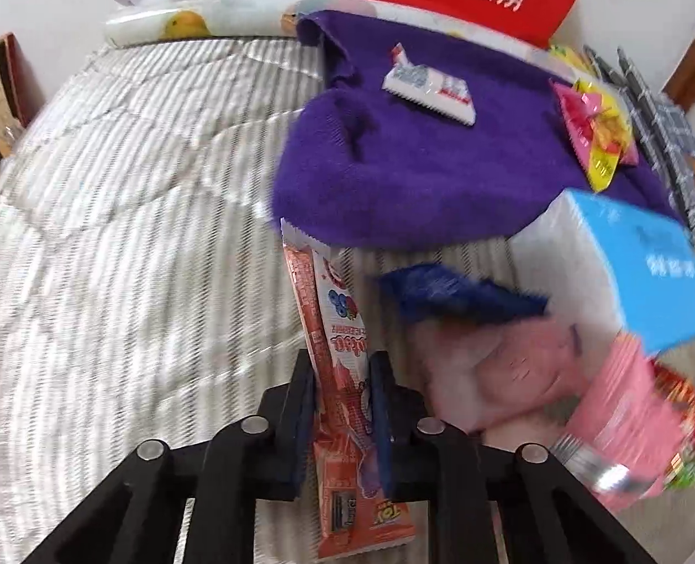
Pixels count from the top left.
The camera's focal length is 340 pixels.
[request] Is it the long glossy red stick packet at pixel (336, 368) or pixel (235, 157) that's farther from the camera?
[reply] Pixel (235, 157) sits farther back.
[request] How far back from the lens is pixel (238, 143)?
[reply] 0.178 metres.
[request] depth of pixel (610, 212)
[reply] Approximately 0.123 metres.
